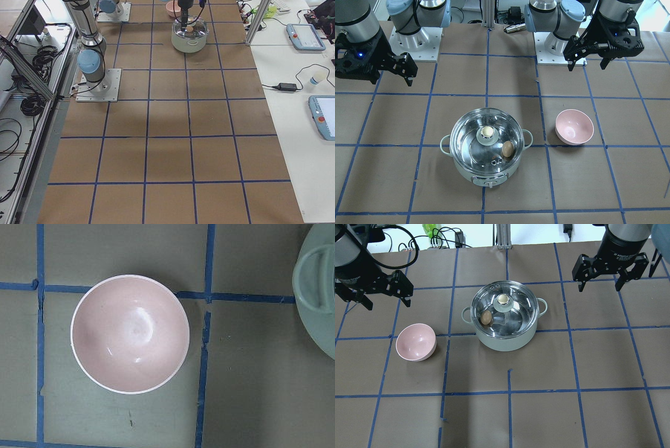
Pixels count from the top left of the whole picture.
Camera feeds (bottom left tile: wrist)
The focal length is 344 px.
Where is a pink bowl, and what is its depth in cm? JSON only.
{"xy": [131, 334], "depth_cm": 48.5}
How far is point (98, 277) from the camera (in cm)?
48.5
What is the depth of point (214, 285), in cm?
48.1
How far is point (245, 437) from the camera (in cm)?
51.0
